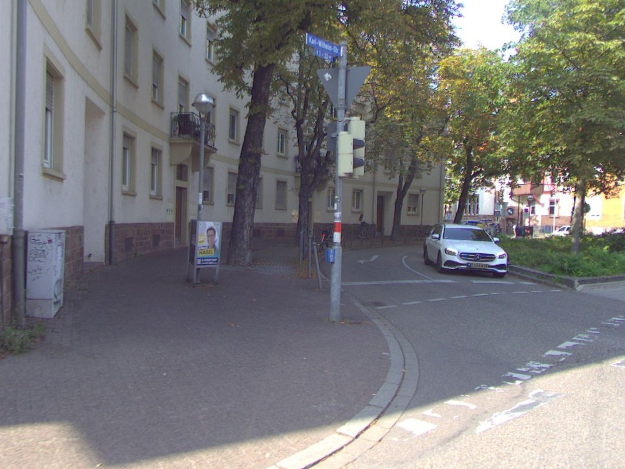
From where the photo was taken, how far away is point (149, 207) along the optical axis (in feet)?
55.4

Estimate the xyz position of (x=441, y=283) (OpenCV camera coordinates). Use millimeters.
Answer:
(3052, 1129, 13565)

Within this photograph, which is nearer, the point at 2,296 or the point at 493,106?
the point at 2,296

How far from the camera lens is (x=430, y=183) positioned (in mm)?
45571

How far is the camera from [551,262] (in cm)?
1771

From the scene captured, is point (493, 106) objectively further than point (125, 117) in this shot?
Yes

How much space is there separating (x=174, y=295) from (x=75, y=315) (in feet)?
7.94

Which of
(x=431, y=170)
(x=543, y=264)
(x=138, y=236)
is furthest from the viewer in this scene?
(x=431, y=170)

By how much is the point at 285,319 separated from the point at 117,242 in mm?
7145

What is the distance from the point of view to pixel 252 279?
1172cm

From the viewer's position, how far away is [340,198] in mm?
38315

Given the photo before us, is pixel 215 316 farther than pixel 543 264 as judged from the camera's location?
No

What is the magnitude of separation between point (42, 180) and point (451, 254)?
1213cm

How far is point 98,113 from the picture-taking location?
1203cm

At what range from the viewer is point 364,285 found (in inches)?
520

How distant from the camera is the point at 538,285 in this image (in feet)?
46.9

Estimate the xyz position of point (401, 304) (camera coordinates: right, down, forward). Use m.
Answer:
(1.65, 1.27, 10.54)

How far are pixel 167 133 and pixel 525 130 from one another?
16.7 m

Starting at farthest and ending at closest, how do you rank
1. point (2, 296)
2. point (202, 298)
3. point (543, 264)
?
point (543, 264)
point (202, 298)
point (2, 296)

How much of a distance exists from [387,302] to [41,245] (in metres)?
6.66

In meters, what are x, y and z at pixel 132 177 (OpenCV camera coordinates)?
(-5.24, -1.60, 15.20)

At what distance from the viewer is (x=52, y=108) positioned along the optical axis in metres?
8.38

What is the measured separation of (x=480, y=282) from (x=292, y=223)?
20.1 metres
